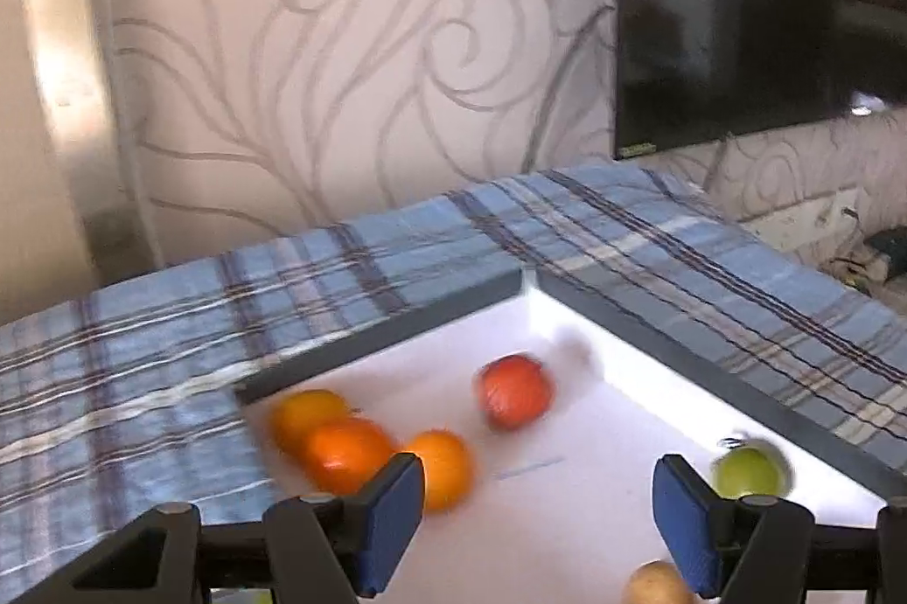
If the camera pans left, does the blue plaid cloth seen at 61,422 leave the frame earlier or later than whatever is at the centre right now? later
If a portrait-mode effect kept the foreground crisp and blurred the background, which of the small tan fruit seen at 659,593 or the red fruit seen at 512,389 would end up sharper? the small tan fruit
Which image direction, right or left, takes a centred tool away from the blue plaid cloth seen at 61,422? right
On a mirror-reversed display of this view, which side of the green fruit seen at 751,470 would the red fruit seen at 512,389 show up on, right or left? right
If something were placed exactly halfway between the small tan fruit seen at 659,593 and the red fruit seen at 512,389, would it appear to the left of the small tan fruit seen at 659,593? yes
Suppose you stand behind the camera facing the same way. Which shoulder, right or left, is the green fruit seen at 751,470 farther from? left
